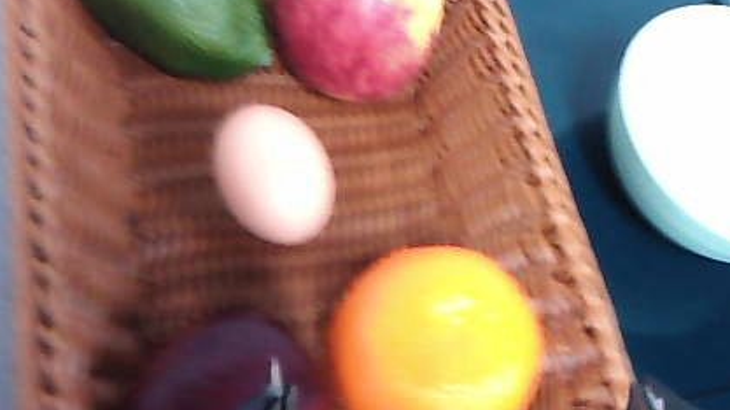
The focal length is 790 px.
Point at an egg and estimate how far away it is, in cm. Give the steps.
Location: (273, 170)
Opposite edges: (251, 106), (297, 243)
Size in pixels = √((297 − 251)² + (243 − 106)²) = 145 px
Real size ≈ 5.9 cm
Distance from the camera = focal length × real size / size in pixels = 790 × 5.9 / 145 = 32.1 cm
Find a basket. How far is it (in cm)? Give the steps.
Location: (128, 251)
Opposite edges: (14, 233), (574, 209)
Size in pixels = √((574 − 14)² + (233 − 209)²) = 561 px
Real size ≈ 19.9 cm
Distance from the camera = focal length × real size / size in pixels = 790 × 19.9 / 561 = 28.0 cm
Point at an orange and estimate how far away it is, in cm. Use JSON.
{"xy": [436, 339], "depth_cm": 27.2}
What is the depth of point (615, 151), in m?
0.38
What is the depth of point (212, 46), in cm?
32.2
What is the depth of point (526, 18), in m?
0.44
